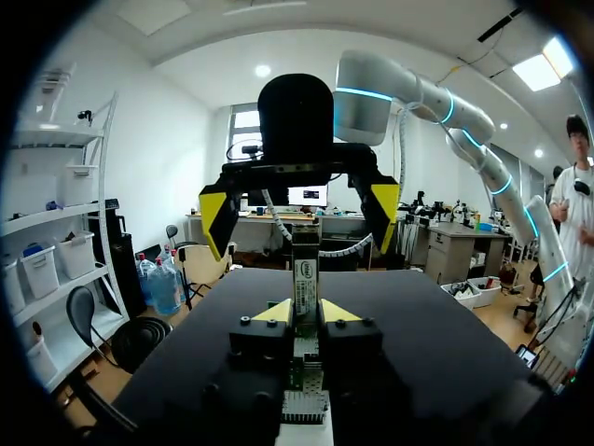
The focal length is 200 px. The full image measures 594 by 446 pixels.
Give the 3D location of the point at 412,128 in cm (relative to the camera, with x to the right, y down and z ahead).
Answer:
(188.3, -158.2, 255.2)

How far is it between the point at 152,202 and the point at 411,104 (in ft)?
8.221

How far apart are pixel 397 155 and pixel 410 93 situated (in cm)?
302.4

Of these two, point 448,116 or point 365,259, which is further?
point 365,259

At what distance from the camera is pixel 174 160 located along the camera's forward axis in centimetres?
218.2

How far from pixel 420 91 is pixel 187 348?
1.960 feet

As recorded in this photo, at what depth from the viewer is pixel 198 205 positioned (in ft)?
9.334

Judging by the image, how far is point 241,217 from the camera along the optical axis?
2.393 metres

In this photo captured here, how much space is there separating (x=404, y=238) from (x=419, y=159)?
1.336m

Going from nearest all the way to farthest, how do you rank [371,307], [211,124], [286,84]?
[286,84] → [371,307] → [211,124]

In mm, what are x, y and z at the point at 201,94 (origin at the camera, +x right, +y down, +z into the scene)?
(-1467, -1949, 2258)

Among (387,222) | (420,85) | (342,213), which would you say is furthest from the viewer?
(342,213)

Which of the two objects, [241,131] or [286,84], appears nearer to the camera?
[286,84]

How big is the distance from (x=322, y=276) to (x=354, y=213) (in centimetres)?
222.4

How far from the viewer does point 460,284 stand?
1.402m

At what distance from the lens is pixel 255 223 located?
301.7 cm

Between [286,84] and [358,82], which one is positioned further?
[358,82]

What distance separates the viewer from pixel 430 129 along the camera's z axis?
245.3 cm

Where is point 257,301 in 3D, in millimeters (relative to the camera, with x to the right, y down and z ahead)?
(-98, 193, 448)

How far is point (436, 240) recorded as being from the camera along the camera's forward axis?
5.314 feet

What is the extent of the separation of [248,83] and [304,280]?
2.918 metres

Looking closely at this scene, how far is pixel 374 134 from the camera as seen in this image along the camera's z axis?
26.6cm

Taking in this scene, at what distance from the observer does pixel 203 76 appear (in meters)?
1.767
